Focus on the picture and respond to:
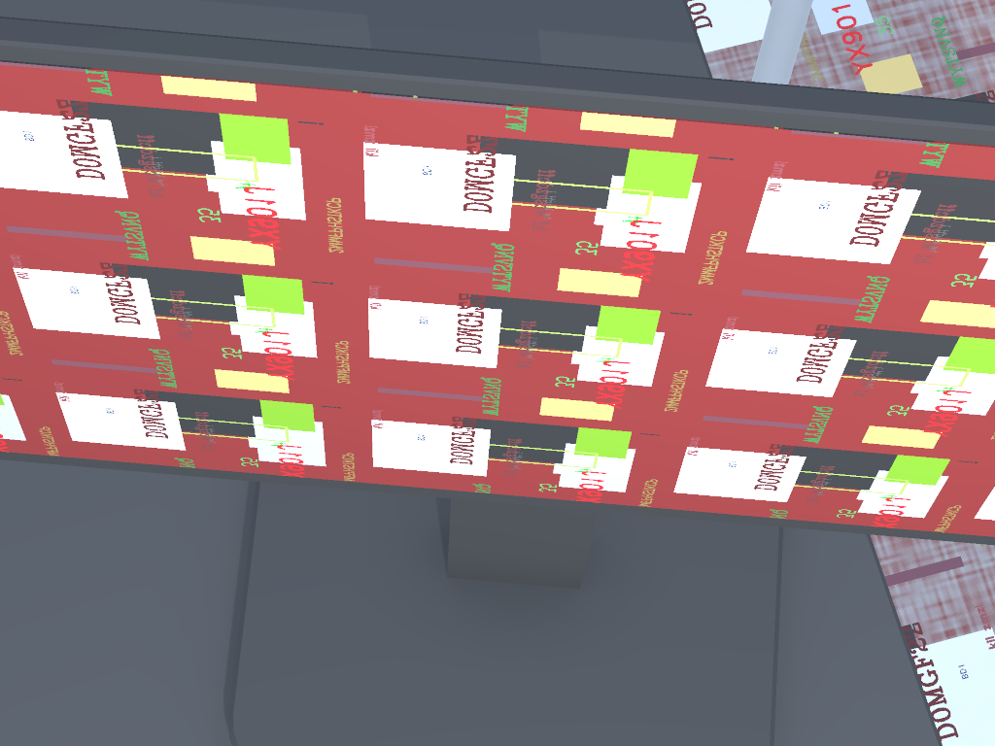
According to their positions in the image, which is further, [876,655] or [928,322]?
[876,655]

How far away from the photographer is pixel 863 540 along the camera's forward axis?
1.120 metres

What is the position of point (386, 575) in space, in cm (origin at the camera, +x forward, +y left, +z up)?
(109.7, 4.6, -8.3)

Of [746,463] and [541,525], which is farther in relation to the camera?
[541,525]

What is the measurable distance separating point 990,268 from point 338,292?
192 millimetres

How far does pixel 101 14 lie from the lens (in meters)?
1.196

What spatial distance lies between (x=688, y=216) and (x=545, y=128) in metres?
0.061

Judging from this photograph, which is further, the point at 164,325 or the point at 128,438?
the point at 128,438

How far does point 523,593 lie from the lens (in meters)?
1.096

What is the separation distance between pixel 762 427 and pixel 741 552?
0.782 ft

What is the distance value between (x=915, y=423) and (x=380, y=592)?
307 mm

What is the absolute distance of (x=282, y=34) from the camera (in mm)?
1196

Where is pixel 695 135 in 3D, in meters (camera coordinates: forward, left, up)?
(0.679, -0.050, 0.060)

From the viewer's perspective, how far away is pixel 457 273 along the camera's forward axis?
77.5 centimetres

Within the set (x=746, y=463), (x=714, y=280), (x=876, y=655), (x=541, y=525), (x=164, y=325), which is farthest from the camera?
(x=876, y=655)

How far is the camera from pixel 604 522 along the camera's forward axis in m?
1.108

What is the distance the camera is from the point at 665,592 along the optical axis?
3.604 feet

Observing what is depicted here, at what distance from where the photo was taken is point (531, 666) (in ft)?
3.561

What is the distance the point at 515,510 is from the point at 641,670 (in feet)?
0.383

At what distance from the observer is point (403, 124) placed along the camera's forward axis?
2.254 feet

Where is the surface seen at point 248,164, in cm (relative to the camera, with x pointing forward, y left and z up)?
(71.7, 6.7, 5.6)

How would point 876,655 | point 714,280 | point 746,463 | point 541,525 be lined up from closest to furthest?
point 714,280 → point 746,463 → point 541,525 → point 876,655

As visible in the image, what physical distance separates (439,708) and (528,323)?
312mm
